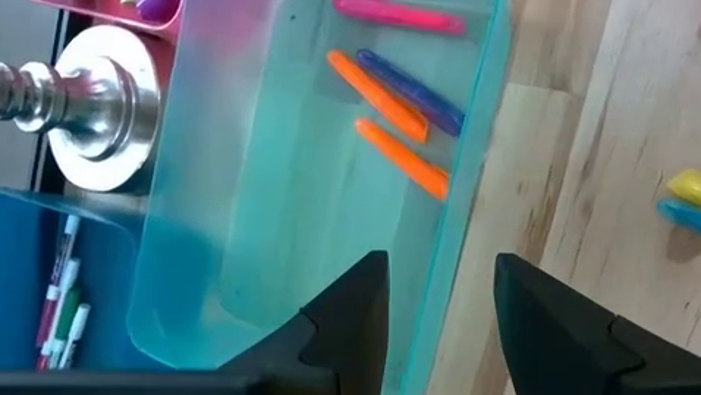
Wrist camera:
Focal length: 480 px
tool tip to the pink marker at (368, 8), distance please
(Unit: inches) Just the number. 8.9
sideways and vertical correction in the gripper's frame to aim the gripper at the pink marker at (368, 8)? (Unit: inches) 1.3 to the left, 2.5 up
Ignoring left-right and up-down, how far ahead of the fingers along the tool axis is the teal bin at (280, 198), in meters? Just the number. 0.210
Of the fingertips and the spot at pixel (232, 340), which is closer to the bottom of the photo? the spot at pixel (232, 340)
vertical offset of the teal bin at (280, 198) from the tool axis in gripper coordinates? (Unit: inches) 2.3 down
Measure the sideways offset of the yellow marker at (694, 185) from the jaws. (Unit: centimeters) 12.8 to the right
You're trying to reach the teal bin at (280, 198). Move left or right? left
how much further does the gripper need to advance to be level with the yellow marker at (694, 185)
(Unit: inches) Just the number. 4.7
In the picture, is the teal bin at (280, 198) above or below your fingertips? above
